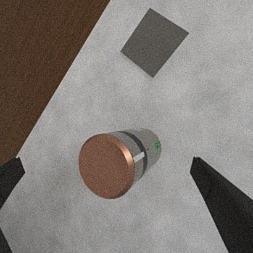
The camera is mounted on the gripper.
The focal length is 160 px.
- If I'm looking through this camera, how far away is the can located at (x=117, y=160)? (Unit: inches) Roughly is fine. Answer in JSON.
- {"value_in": 6}
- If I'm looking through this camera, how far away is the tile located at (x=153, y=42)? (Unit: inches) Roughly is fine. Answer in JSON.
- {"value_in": 10}
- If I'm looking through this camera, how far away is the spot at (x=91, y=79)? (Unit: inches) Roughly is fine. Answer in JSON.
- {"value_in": 12}
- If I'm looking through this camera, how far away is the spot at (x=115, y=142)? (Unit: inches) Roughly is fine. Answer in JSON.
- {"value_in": 6}
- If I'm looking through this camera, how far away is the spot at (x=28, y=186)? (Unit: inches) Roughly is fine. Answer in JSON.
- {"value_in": 16}
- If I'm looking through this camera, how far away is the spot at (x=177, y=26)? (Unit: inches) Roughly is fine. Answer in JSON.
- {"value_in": 9}
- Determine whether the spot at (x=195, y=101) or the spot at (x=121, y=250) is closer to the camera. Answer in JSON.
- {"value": "spot at (x=195, y=101)"}
